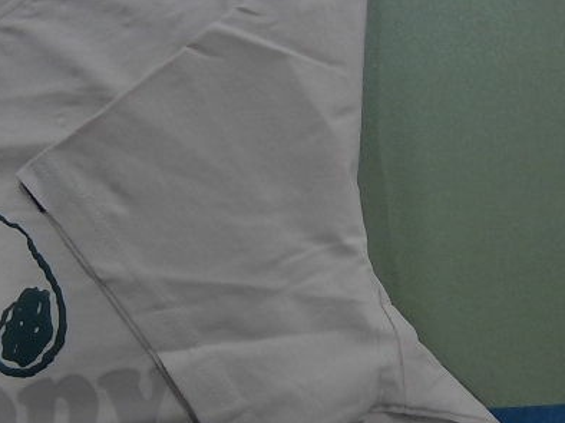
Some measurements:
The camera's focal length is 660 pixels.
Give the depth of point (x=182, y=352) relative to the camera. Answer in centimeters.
roughly 29.1 cm
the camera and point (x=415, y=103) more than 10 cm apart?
yep
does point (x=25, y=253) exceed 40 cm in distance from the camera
nope
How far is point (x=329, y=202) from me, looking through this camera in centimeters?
roughly 29.3 cm
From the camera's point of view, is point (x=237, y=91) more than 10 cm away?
yep
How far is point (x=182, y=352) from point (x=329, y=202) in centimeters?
roughly 9.2 cm
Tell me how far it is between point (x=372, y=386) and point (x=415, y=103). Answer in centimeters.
roughly 12.5 cm
